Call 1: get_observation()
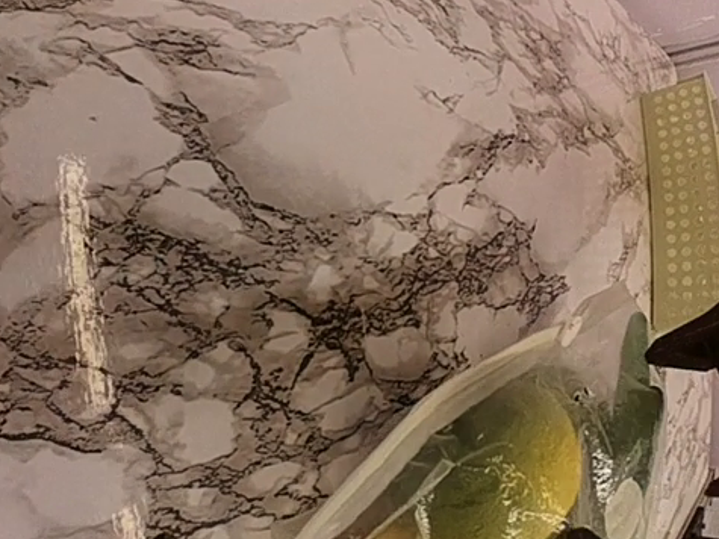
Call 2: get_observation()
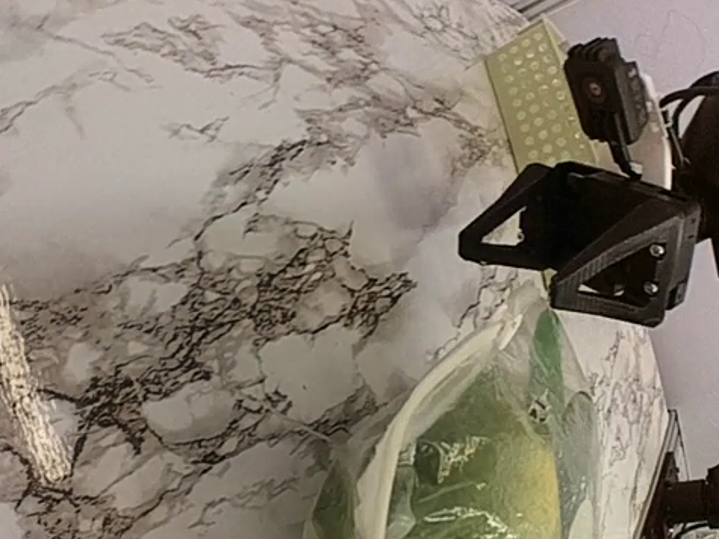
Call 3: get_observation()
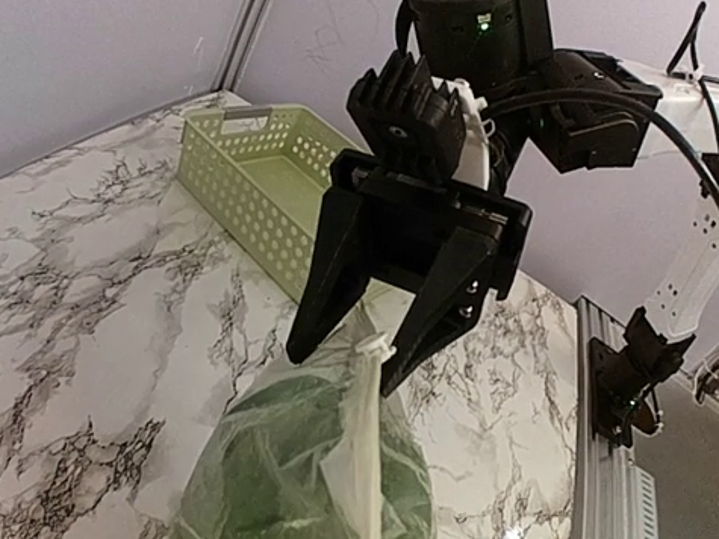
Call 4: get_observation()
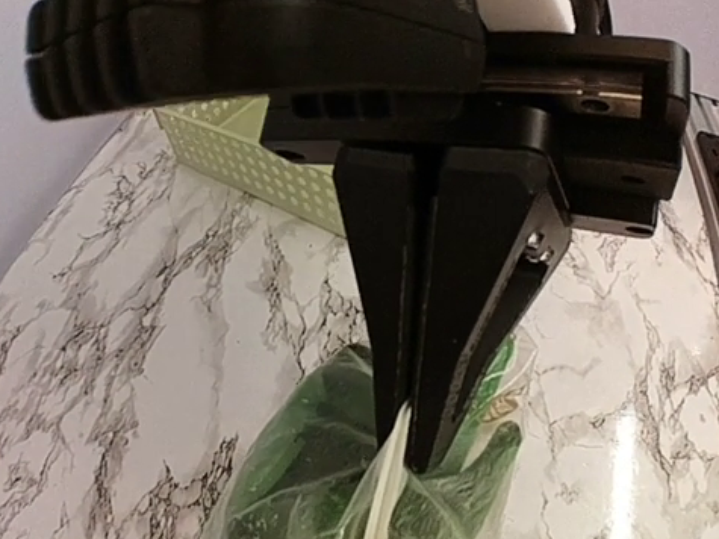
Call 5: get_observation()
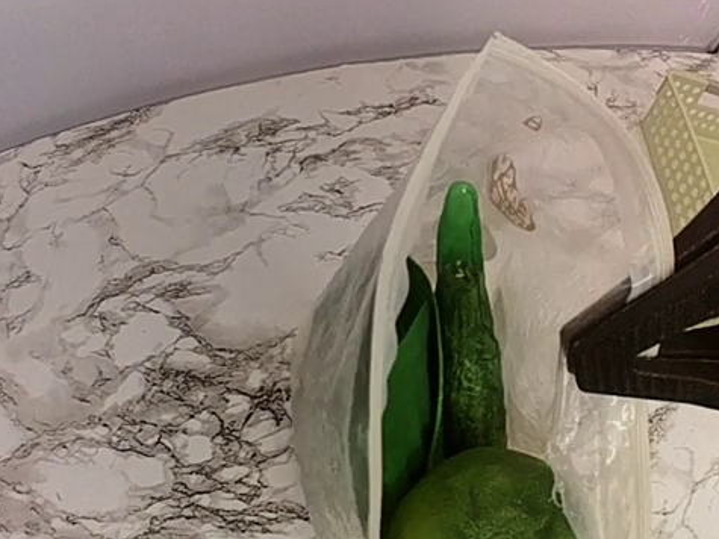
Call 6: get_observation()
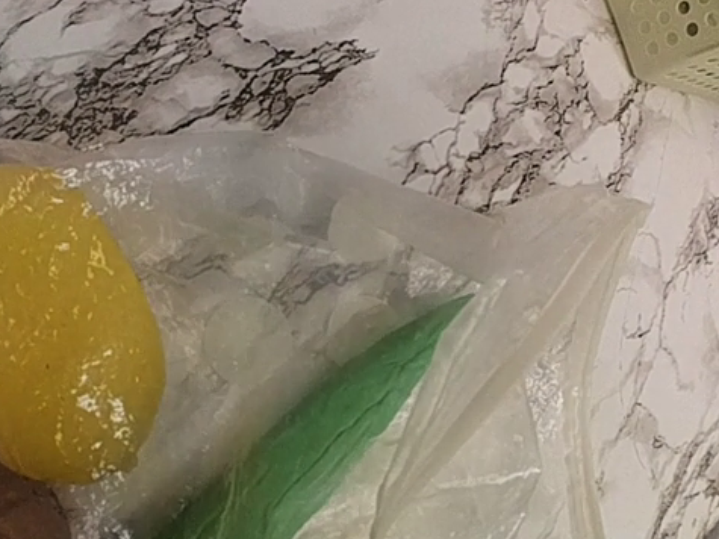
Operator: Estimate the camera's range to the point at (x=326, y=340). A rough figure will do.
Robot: about 175 mm
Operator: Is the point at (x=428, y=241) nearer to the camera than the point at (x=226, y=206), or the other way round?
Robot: the point at (x=226, y=206)
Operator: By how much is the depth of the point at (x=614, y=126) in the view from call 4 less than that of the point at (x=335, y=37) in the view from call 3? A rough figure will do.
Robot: 672 mm
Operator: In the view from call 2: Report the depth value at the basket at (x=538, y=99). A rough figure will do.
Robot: about 461 mm
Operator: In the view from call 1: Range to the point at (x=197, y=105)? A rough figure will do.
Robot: about 159 mm
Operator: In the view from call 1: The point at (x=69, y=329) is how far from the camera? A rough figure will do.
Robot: about 127 mm
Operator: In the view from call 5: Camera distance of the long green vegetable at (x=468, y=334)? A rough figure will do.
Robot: about 157 mm
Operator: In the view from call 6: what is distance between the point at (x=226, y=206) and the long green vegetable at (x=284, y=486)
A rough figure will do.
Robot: about 94 mm
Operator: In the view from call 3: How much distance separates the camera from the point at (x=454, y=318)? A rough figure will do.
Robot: about 245 mm
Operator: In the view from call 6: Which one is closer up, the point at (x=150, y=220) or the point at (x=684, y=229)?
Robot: the point at (x=150, y=220)
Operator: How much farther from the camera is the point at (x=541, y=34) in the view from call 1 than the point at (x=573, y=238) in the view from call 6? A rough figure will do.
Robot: 103 mm
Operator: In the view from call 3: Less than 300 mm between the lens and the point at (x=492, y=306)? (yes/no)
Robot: no
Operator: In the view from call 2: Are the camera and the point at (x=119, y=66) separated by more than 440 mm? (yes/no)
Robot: no
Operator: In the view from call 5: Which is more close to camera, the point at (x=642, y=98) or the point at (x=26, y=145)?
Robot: the point at (x=26, y=145)
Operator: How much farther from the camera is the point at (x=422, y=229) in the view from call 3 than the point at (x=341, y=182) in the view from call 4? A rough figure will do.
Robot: 126 mm
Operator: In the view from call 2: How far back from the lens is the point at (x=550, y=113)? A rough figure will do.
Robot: about 450 mm
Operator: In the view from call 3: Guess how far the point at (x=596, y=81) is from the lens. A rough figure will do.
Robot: about 270 mm
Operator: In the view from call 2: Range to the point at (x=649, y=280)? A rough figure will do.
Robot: about 232 mm
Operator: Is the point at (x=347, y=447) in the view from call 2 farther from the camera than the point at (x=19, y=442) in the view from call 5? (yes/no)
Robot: no
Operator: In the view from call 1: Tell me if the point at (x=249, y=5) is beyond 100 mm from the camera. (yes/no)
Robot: yes
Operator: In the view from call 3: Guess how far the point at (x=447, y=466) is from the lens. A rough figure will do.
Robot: about 439 mm
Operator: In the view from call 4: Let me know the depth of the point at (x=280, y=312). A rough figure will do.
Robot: about 408 mm
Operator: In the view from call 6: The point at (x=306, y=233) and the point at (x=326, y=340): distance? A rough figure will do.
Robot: about 37 mm
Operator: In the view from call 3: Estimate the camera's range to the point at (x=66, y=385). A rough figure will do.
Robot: about 338 mm
